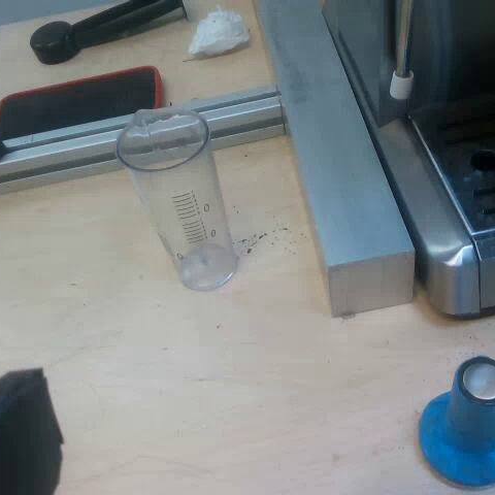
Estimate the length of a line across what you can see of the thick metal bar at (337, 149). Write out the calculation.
Real size ≈ 4.9 cm
Edge pixels: (297, 160), (370, 142)
Apparent size = √((370 - 297)² + (160 - 142)²) = 75 px
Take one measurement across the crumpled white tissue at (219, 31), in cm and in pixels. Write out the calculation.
Real size ≈ 5.2 cm
Edge pixels: (191, 42), (243, 23)
Apparent size = √((243 - 191)² + (42 - 23)²) = 55 px
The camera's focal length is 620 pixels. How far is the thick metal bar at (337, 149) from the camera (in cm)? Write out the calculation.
Depth = focal length · real size / apparent size = 620 · 4.9 / 75 = 40.5 cm
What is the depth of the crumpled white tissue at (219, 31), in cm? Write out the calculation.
Depth = focal length · real size / apparent size = 620 · 5.2 / 55 = 58.6 cm
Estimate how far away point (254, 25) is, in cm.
61.5
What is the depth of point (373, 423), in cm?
34.2
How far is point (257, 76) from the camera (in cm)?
55.9
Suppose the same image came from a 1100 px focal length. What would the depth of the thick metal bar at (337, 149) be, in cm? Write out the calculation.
Depth = focal length · real size / apparent size = 1100 · 4.9 / 75 = 71.9 cm
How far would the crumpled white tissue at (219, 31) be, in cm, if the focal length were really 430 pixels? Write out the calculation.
Depth = focal length · real size / apparent size = 430 · 5.2 / 55 = 40.7 cm
